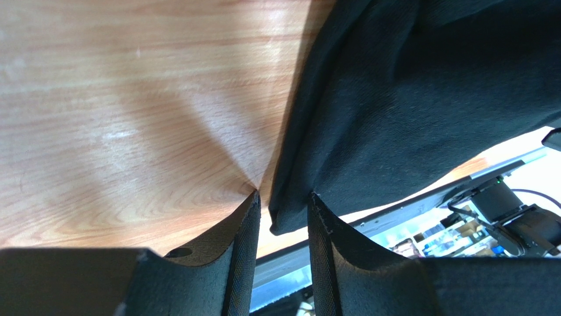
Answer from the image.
Looking at this photo, what's the depth of pixel (405, 116) (cm)?
11.8
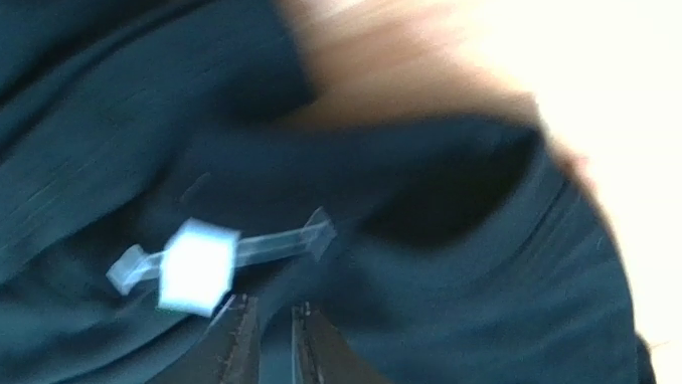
Looking at this photo, what's the depth of pixel (240, 24) (cm)?
14.9
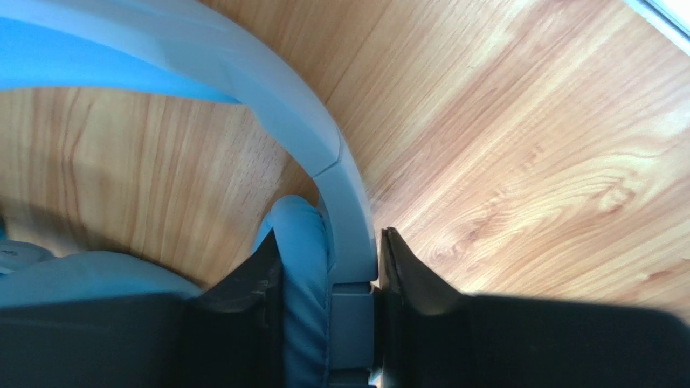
Looking at this photo, what's the depth of pixel (657, 142) (cm)?
13.4
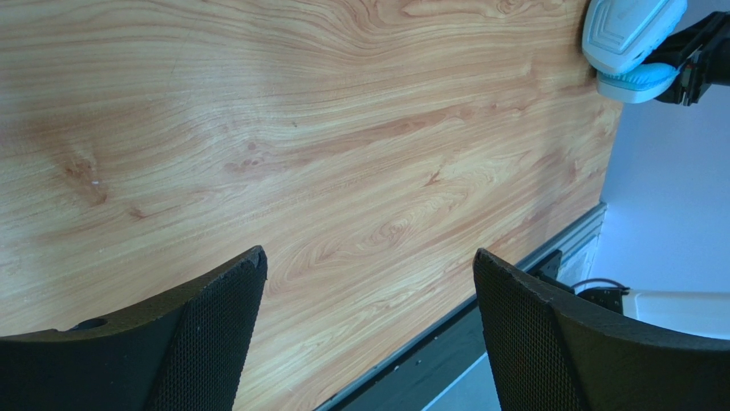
Looking at this photo, what's the depth of pixel (434, 387) (cm)?
53.2
